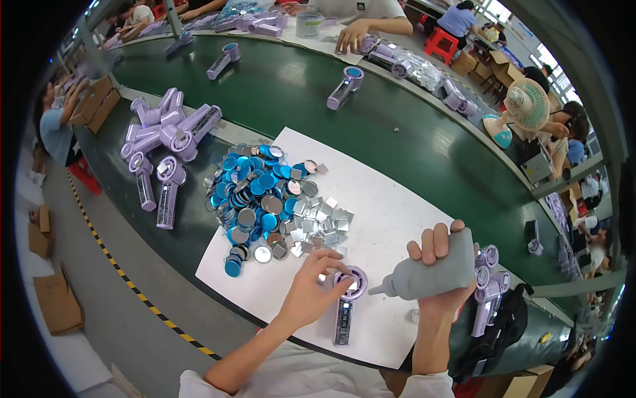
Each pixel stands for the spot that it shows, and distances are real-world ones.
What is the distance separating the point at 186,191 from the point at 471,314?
75.4 centimetres

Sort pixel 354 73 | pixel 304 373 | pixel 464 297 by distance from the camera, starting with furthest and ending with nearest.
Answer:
pixel 354 73 > pixel 304 373 > pixel 464 297

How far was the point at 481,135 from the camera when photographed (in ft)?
1.758

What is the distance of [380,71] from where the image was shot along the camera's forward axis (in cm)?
54.7

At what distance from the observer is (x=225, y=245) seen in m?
0.349

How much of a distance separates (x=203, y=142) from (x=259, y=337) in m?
0.420

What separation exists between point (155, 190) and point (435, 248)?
1.824 ft

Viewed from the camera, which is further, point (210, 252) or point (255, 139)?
point (255, 139)

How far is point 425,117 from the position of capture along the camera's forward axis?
52.5 cm

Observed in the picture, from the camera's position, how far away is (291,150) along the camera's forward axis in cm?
41.4

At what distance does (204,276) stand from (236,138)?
0.994 ft

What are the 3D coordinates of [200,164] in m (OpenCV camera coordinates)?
(-0.286, -0.099, 0.394)

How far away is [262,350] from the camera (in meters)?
0.236

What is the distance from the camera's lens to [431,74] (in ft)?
1.782

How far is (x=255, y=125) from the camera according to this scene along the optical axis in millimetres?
857

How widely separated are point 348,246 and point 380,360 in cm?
26.4

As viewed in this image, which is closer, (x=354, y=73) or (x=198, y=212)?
(x=198, y=212)

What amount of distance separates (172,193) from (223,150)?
0.149 meters

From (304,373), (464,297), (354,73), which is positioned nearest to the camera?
(464,297)

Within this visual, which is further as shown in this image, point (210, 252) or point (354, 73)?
point (354, 73)

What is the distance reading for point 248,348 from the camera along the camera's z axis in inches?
9.26

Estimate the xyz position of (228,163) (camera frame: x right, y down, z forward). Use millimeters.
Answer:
(-194, -89, 367)

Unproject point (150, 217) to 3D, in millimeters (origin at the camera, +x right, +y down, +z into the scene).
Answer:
(-418, 22, 350)
